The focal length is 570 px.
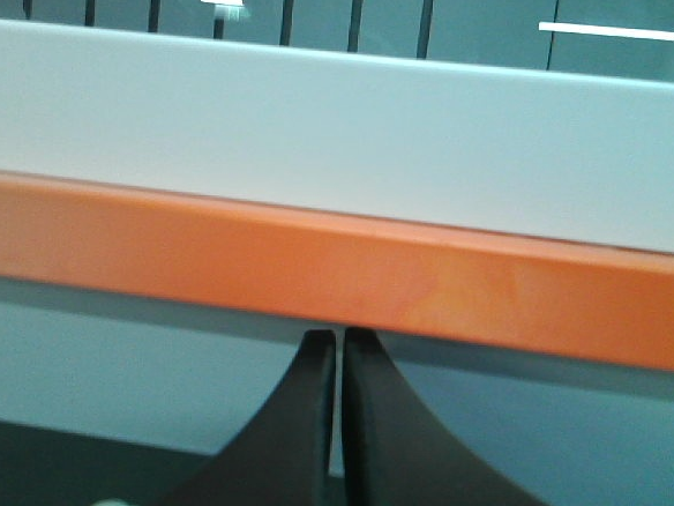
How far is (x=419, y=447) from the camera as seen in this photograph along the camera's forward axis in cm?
7.5

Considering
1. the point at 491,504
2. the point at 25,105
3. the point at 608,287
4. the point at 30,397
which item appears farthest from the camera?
the point at 30,397

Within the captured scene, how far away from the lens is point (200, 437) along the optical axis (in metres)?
0.15

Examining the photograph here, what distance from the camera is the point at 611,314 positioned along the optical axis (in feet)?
0.33

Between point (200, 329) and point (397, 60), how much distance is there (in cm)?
8.3

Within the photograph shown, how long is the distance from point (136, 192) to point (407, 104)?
0.05 metres

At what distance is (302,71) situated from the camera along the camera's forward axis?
0.372 feet

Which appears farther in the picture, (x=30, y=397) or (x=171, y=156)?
(x=30, y=397)

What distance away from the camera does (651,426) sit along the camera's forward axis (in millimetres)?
139

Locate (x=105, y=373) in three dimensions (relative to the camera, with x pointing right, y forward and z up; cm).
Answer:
(-5.5, 13.8, -2.9)

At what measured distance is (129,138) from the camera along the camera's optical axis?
10.9cm

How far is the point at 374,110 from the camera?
0.354 ft

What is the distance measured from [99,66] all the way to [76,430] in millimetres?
92

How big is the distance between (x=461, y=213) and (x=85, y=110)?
0.251ft

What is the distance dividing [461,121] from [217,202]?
48mm

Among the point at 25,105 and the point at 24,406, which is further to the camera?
the point at 24,406

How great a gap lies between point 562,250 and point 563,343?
16mm

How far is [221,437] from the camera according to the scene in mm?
137

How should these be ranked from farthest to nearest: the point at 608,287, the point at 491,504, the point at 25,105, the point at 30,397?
the point at 30,397
the point at 25,105
the point at 608,287
the point at 491,504

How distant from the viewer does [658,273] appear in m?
0.09

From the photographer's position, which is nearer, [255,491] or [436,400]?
[255,491]

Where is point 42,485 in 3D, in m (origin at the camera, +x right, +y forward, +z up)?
(-0.086, 0.171, -0.068)

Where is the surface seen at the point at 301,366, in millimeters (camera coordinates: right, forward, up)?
(-6, 98, -19)
